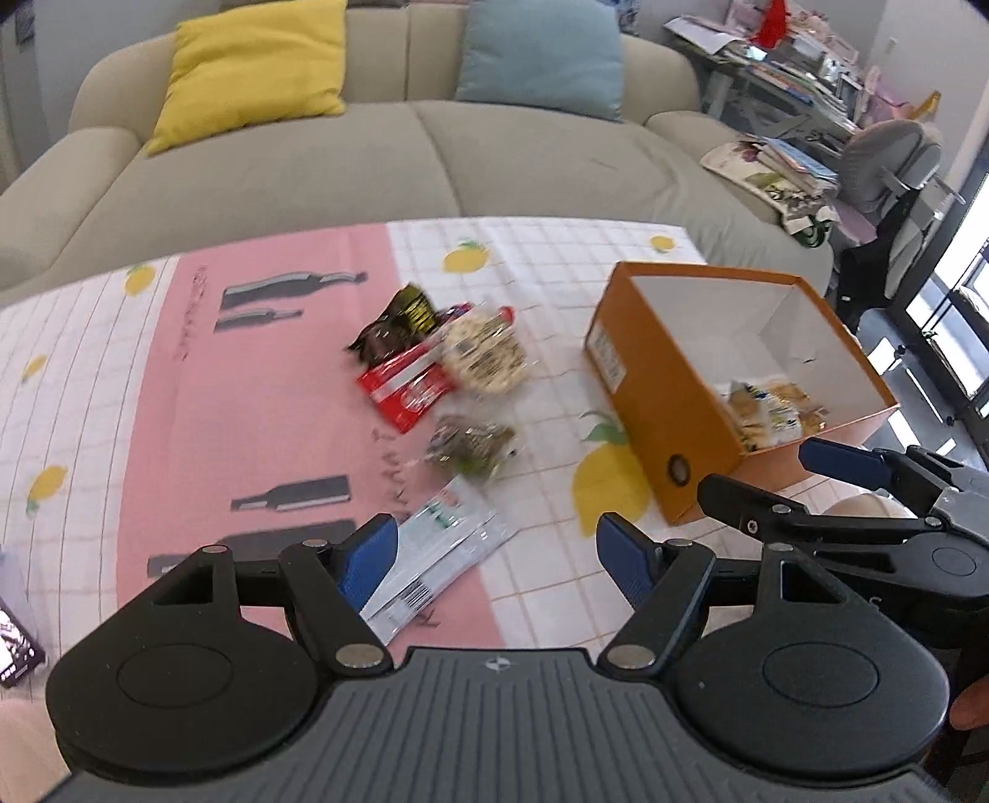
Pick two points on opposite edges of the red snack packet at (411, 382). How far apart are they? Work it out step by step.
Real size ≈ 5.4 cm
Edge pixels: (393, 358), (430, 406)
Size in pixels = sqrt((430 - 393)^2 + (406 - 358)^2) = 61 px
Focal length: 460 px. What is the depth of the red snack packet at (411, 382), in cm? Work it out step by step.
Depth = focal length * real size / size in pixels = 460 * 5.4 / 61 = 40.7 cm
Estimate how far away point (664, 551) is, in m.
0.103
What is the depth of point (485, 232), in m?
0.597
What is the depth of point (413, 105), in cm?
92.8
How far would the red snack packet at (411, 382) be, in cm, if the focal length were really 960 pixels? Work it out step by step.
Depth = focal length * real size / size in pixels = 960 * 5.4 / 61 = 85.0 cm
